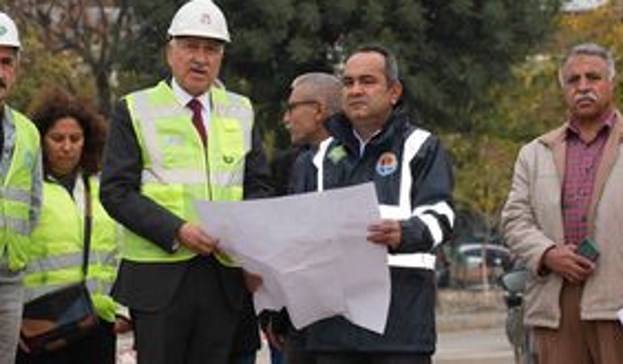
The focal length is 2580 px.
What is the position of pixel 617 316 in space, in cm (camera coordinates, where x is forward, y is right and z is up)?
(1020, 120, -53)

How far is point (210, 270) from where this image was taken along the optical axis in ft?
32.6

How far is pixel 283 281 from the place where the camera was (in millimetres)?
9911

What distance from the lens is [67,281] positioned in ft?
36.9

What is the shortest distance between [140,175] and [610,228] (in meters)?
1.88

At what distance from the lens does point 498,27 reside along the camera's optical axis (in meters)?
41.5

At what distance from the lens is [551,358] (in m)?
10.5

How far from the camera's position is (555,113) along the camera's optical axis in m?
50.0

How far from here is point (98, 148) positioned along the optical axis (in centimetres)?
1169

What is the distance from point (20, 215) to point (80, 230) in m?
0.78

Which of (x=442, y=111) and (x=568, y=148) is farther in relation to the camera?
(x=442, y=111)

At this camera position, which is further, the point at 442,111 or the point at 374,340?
the point at 442,111

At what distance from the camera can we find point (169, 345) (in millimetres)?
9905

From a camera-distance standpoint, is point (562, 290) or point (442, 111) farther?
point (442, 111)

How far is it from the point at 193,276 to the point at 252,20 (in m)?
30.8

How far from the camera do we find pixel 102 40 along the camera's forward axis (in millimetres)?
45760

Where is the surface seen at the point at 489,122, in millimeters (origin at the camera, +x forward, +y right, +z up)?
(47365, 3242, 1088)

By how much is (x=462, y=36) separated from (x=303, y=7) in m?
3.22

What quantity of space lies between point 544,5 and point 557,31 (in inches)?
50.1

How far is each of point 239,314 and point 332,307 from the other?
1.35ft

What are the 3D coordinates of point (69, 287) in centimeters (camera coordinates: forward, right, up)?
(1121, -105, -46)
